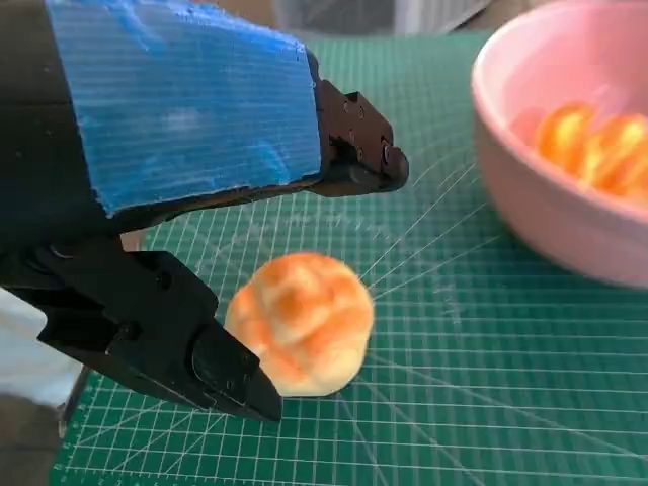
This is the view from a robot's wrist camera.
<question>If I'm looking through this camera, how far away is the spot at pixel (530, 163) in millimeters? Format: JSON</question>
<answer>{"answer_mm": 162}</answer>
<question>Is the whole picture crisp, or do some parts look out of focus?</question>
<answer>Some parts look blurry</answer>
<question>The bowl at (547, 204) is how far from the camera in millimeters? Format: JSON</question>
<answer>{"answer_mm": 168}</answer>
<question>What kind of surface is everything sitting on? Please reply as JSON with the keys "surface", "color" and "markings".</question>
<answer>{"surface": "cutting mat", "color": "green", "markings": "white grid and angled lines"}</answer>
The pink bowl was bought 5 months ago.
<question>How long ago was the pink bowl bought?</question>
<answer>5 months ago</answer>
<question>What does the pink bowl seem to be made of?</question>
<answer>Probably plastic</answer>
